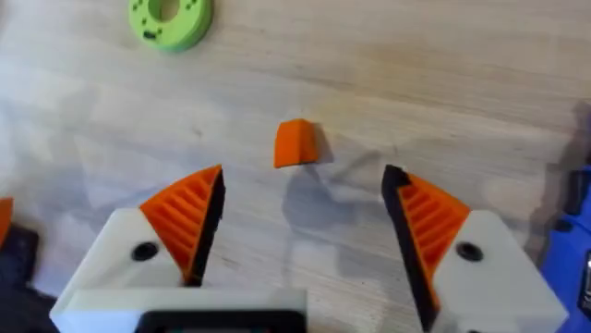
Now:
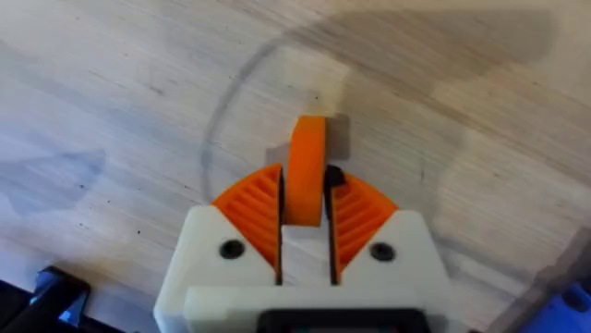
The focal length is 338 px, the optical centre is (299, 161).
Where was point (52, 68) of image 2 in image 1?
[134, 134]
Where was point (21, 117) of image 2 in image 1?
[115, 172]
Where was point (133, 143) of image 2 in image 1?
[184, 174]
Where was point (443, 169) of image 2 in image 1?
[409, 141]
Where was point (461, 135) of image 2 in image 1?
[412, 111]
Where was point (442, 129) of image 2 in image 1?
[397, 110]
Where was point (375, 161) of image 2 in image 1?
[355, 147]
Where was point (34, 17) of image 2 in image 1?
[126, 105]
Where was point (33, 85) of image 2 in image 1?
[123, 148]
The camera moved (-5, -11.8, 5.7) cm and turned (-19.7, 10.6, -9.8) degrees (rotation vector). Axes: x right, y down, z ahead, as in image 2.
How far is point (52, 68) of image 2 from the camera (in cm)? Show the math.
Same point in image 1: (134, 134)
Lens distortion: small
Without the rotation = (134, 134) rotated by (19.7, -10.6, 9.8) degrees = (42, -46)
Disparity in y = -46 − 68 = -114 px
Pixels from centre = -46 − 161 = -207 px
Depth = (focal length × move down − pixels from centre × move ahead) / disparity = (338 × (-11.8) − (-207) × 5.7) / (-114) = (-3988.4 − (-1179.9)) / (-114) = -2808.5 / (-114) = 24.6 cm
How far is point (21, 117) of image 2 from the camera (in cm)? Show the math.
Same point in image 1: (115, 172)
Lens distortion: small
Without the rotation = (115, 172) rotated by (19.7, -10.6, 9.8) degrees = (18, 0)
Disparity in y = 0 − 117 = -117 px
Pixels from centre = 0 − 161 = -161 px
Depth = (focal length × move down − pixels from centre × move ahead) / disparity = (338 × (-11.8) − (-161) × 5.7) / (-117) = (-3988.4 − (-917.7)) / (-117) = -3070.7 / (-117) = 26.2 cm
